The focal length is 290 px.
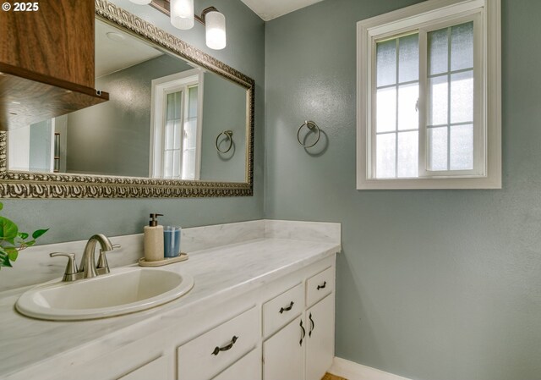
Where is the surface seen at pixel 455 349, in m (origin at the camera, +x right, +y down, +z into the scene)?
(1.03, 0.89, 1.63)

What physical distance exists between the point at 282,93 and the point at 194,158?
96cm

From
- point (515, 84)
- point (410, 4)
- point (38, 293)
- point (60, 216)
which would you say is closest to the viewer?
point (38, 293)

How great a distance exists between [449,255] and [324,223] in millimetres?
755

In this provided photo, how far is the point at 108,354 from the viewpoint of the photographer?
2.18ft

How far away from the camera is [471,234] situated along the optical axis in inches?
63.4

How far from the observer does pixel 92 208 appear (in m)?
1.21

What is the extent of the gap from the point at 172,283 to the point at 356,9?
202 centimetres

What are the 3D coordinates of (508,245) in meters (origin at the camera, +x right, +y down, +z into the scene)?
(1.24, 0.29, 1.53)

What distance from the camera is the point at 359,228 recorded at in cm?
192

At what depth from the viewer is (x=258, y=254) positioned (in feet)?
5.22

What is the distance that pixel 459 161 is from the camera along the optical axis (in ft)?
5.65

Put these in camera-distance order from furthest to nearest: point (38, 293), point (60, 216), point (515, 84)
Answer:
point (515, 84)
point (60, 216)
point (38, 293)

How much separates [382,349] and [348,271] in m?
0.50

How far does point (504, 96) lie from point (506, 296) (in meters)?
1.05

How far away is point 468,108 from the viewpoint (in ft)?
5.57

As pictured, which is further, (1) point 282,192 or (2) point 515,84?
(1) point 282,192

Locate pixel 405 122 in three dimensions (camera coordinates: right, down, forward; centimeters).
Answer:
(87, -44, 189)

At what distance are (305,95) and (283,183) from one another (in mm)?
667

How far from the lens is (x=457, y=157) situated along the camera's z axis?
5.67 ft

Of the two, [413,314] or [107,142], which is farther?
[413,314]

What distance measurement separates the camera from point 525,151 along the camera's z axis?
1.49m

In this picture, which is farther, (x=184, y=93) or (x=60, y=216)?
(x=184, y=93)
